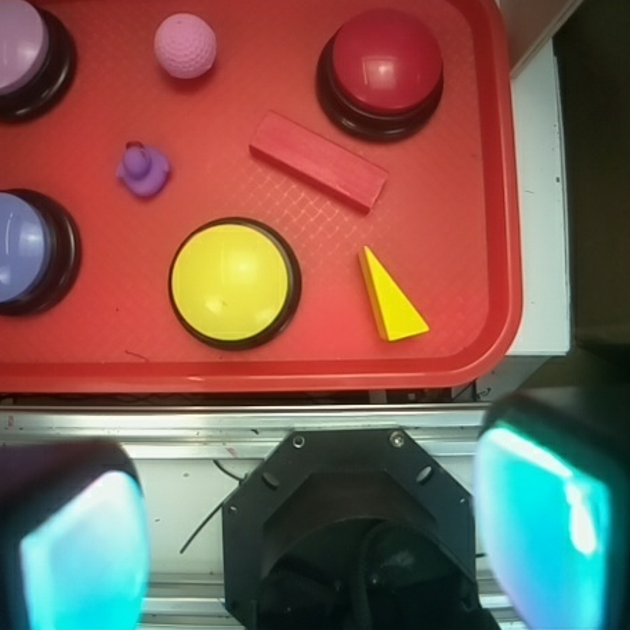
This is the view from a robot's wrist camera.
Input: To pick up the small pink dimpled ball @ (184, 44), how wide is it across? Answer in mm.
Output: 39
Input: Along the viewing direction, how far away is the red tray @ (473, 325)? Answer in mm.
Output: 308
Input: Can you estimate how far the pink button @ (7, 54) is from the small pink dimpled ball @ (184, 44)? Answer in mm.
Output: 119
